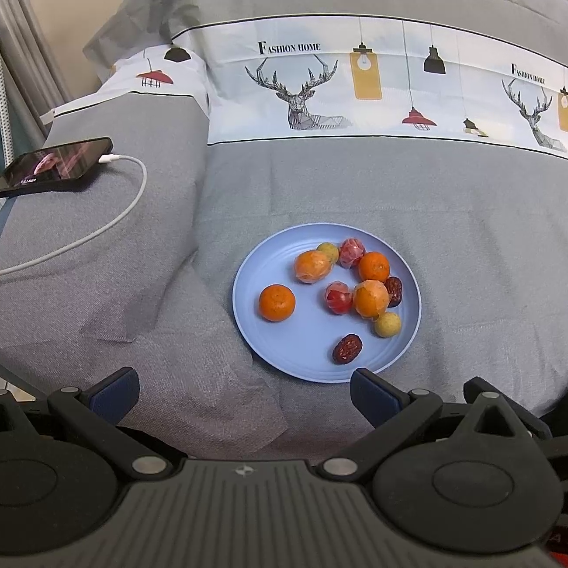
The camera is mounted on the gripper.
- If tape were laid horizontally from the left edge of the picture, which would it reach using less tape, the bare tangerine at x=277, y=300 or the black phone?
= the black phone
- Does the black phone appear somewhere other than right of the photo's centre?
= yes
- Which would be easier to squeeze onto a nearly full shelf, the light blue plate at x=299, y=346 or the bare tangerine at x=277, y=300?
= the bare tangerine
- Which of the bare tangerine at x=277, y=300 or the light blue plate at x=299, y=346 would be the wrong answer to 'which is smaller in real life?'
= the light blue plate
